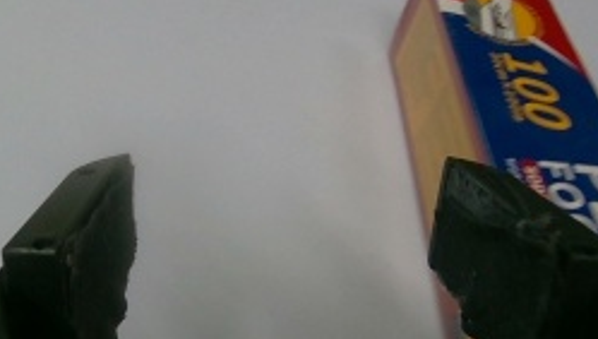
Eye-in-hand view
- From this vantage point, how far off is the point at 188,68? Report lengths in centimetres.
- 25 centimetres.
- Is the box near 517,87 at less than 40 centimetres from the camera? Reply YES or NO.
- YES.
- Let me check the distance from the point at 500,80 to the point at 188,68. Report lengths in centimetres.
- 14 centimetres.
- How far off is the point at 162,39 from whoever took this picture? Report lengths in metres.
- 0.26 metres.
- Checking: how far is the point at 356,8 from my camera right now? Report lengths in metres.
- 0.30 metres.
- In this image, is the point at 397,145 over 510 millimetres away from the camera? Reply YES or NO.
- NO.
